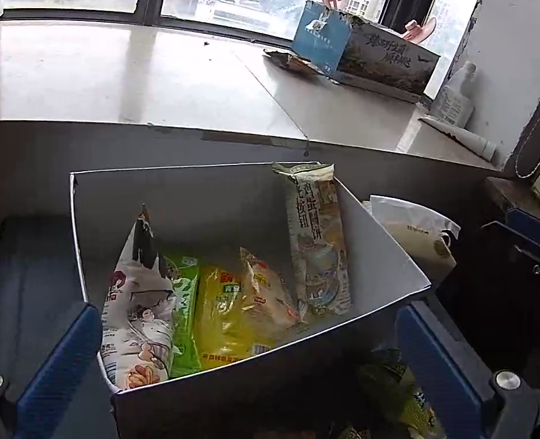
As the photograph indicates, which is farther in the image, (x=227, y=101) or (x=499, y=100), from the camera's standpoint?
(x=499, y=100)

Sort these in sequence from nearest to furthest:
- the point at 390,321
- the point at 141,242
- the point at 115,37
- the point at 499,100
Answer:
the point at 141,242
the point at 390,321
the point at 115,37
the point at 499,100

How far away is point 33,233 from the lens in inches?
13.93

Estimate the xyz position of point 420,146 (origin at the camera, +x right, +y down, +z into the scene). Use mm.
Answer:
(275, -130, 601)

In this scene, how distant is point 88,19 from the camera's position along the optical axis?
0.666 metres

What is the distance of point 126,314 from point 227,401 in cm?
10.3

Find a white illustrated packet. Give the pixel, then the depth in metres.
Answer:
(136,316), 0.256 metres

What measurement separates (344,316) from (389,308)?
11.7 centimetres

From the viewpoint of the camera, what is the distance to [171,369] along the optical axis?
245 millimetres

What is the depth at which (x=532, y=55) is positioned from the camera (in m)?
0.580

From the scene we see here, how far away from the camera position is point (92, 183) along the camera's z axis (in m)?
0.295

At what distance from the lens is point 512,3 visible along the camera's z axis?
59.3 cm

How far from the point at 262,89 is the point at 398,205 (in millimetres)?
296

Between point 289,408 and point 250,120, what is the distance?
342mm

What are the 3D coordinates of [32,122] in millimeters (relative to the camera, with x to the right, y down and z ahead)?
(-247, -99, 304)

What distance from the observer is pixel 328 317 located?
37.8 cm

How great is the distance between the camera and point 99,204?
1.022ft

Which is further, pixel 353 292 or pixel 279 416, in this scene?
pixel 353 292
